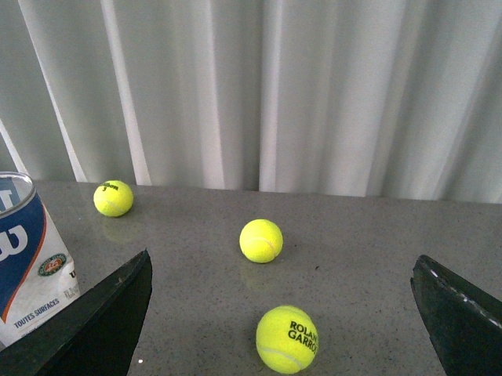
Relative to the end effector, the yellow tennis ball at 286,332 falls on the right.
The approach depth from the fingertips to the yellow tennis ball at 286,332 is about 12.8 cm.
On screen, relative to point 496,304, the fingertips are higher.
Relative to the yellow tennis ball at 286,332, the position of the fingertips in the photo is higher.
